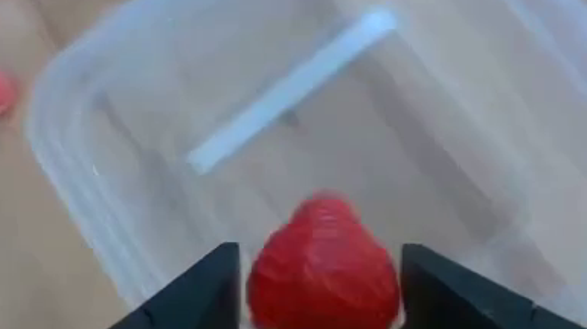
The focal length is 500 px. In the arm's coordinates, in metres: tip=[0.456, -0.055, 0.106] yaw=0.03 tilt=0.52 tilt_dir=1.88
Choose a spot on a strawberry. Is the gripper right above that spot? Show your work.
Strawberry: at (323, 277)
Where the gripper would land: (334, 267)
Offset right in the image ≈ -0.001 m
Offset up in the image ≈ -0.001 m
Image right, in the arm's axes = (cos(yaw), sin(yaw)) = (cos(0.03), sin(0.03)) = (1.000, 0.030)
Image up, in the arm's axes = (-sin(yaw), cos(yaw)) = (-0.030, 1.000)
Move = offset right × image right + offset up × image up = -0.001 × (1.000, 0.030) + (-0.001) × (-0.030, 1.000) = (-0.001, -0.001) m
Target = tip + move = (0.456, -0.055) + (-0.001, -0.001) = (0.455, -0.056) m
Length of the move = √((-0.001)² + (-0.001)²) = 0.001 m
Lined up (within 0.02 m)? 0.001 < 0.02, so yes
